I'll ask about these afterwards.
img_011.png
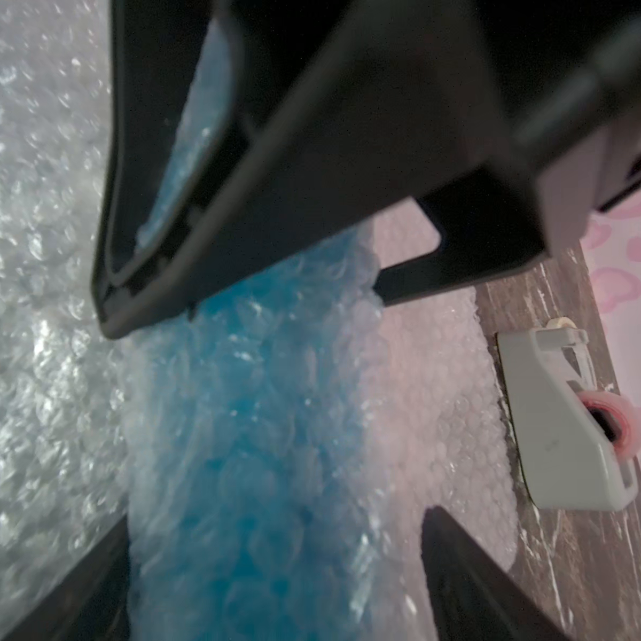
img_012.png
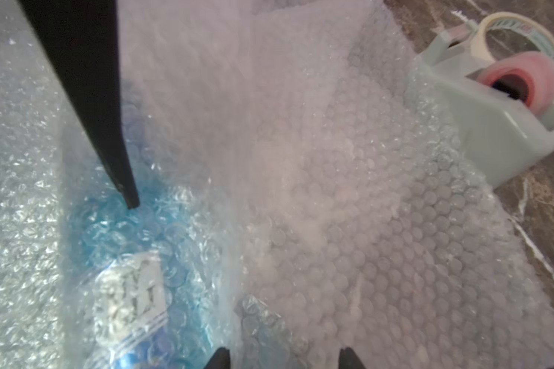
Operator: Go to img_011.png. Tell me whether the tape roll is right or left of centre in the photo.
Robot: right
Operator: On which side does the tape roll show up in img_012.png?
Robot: right
